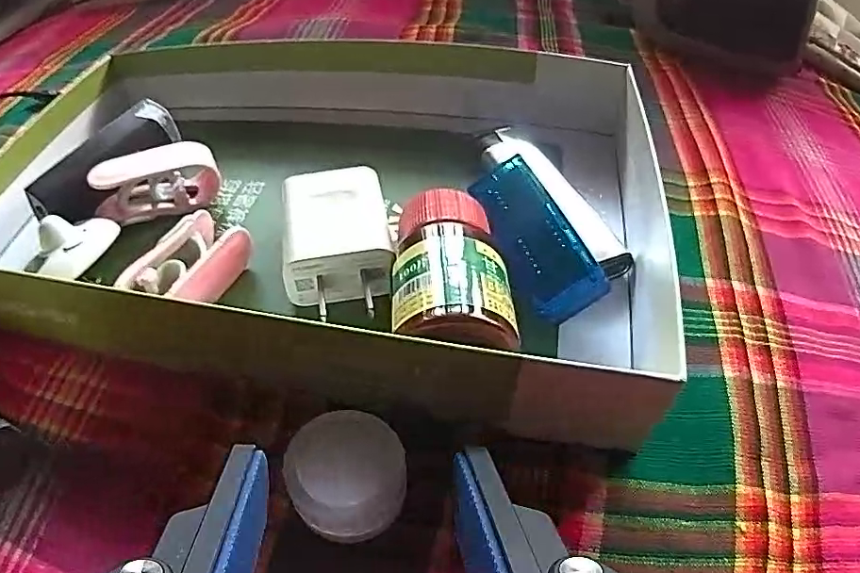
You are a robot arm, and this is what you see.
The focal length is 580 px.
Width-wise, the small translucent round jar comes in at 27 mm.
The small translucent round jar sits 121 mm from the camera.
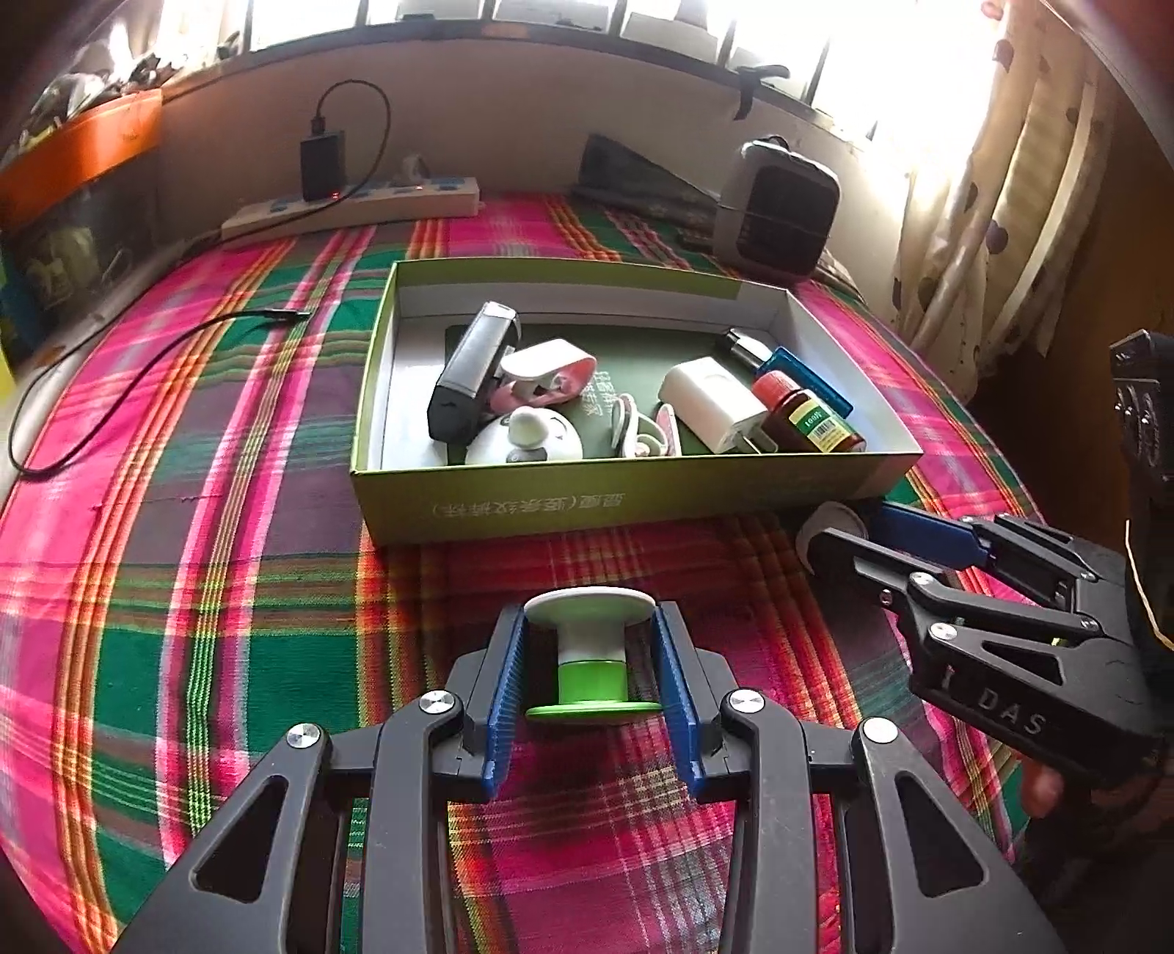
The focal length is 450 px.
Width-wise, the white charger plug comes in at 44 mm.
The white-and-green spool sits 104 mm from the camera.
